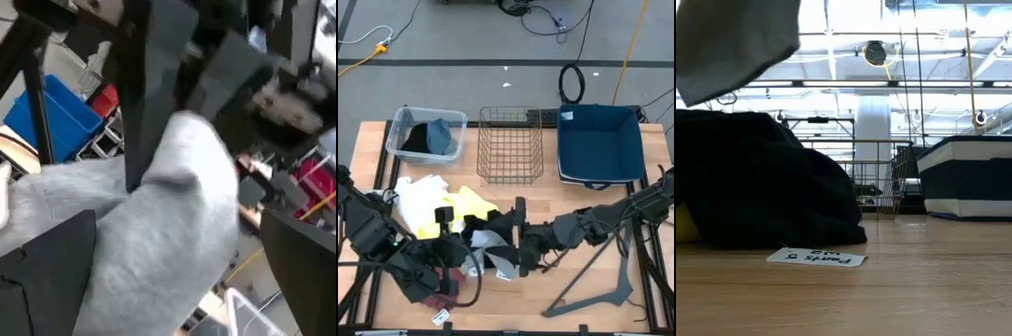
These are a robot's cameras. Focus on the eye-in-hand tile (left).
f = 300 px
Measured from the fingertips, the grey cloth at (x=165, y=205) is 1.0 centimeters away.
